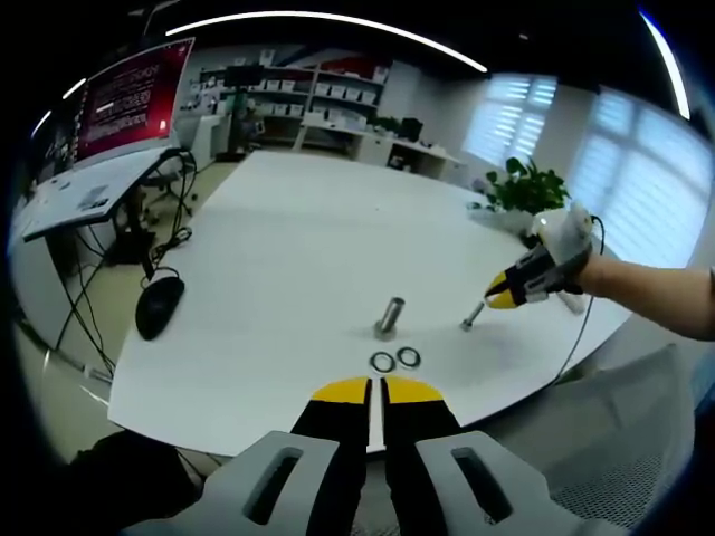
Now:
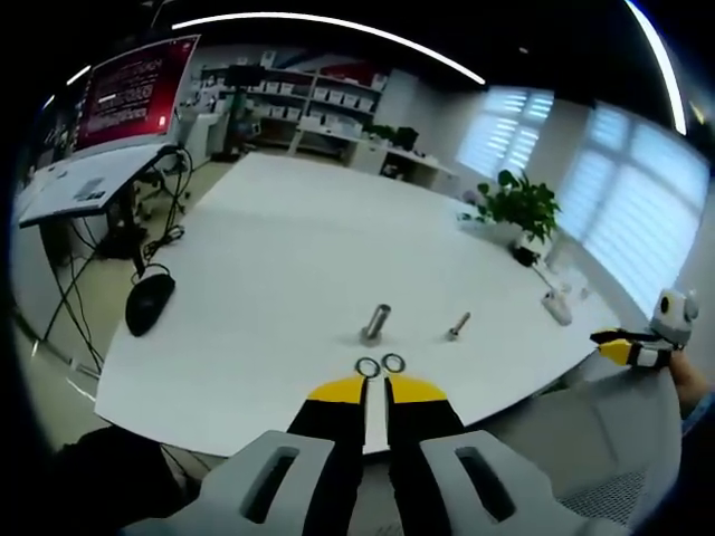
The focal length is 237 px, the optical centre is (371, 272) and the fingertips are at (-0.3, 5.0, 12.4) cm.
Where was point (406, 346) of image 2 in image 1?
[420, 339]
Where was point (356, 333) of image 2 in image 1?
[370, 327]
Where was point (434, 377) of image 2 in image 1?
[436, 375]
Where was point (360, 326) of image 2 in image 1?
[373, 320]
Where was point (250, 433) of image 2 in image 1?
[256, 435]
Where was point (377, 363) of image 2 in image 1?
[392, 357]
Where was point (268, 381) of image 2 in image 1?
[280, 380]
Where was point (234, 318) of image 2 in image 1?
[244, 318]
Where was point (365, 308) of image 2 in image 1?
[378, 302]
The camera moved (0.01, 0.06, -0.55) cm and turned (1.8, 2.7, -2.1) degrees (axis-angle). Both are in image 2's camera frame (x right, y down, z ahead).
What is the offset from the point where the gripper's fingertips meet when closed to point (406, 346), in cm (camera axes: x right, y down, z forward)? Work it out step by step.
Same point in image 1: (420, 339)
Lens distortion: small
Corrected for the turn = (420, 339) rotated by (-1.8, -2.7, 2.1) degrees = (406, 348)
Shift in y = 348 - 346 = 2 px, too small to triangulate
Depth ≈ 35.4 cm
Right of the camera ≈ 5.4 cm
Down from the camera ≈ 11.6 cm
Offset = (right, down, depth) - fingertips = (5.4, 11.6, 35.4) - (-0.3, 5.0, 12.4) = (5.7, 6.6, 23.0) cm
Between the fingers? no
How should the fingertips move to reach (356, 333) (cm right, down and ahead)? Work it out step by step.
Same point in image 1: (370, 327)
Lens distortion: small
Corrected for the turn = (370, 327) rotated by (-1.8, -2.7, 2.1) degrees = (357, 335)
Shift in y = 335 - 333 = 2 px, too small to triangulate
Depth ≈ 34.7 cm
Right of the camera ≈ -2.2 cm
Down from the camera ≈ 9.1 cm
Offset = (right, down, depth) - fingertips = (-2.2, 9.1, 34.7) - (-0.3, 5.0, 12.4) = (-1.9, 4.1, 22.3) cm
Between the fingers? no
